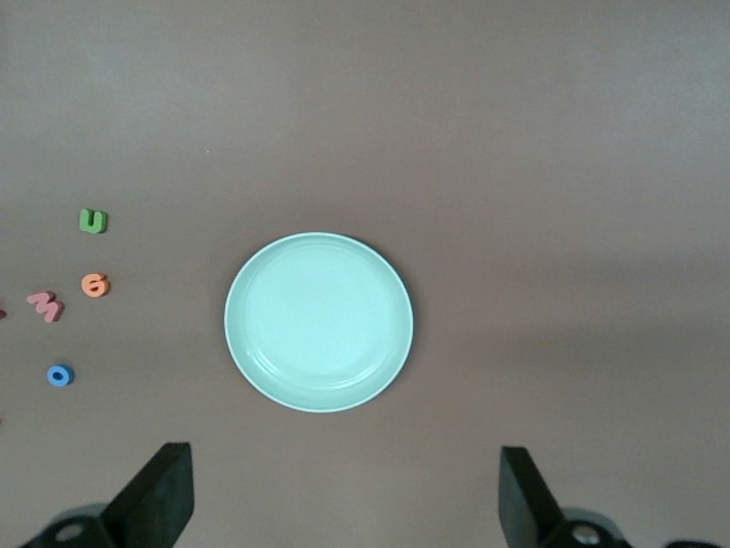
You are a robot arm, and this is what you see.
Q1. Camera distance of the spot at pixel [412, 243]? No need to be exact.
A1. 552 mm

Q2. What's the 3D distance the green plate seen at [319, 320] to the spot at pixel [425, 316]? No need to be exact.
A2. 116 mm

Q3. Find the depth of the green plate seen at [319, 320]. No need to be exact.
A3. 574 mm

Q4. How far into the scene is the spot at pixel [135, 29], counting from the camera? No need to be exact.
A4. 521 mm

